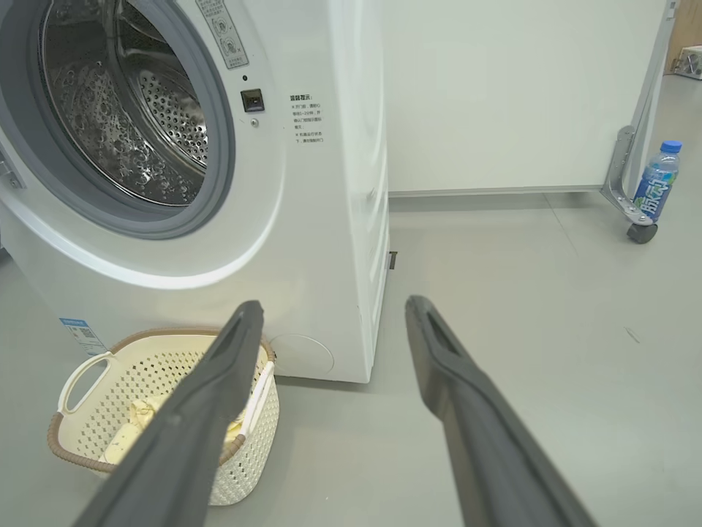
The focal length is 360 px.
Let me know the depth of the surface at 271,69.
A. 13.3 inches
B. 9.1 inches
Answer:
A. 13.3 inches
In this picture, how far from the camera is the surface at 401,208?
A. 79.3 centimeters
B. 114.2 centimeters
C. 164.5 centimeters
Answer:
B. 114.2 centimeters
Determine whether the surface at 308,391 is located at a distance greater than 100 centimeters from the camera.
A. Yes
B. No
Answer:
B. No
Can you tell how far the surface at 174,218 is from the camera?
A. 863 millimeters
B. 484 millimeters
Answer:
B. 484 millimeters
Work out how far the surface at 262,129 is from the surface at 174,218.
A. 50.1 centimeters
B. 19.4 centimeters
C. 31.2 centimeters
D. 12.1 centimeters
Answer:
B. 19.4 centimeters
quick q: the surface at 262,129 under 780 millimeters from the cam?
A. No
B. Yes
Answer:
B. Yes
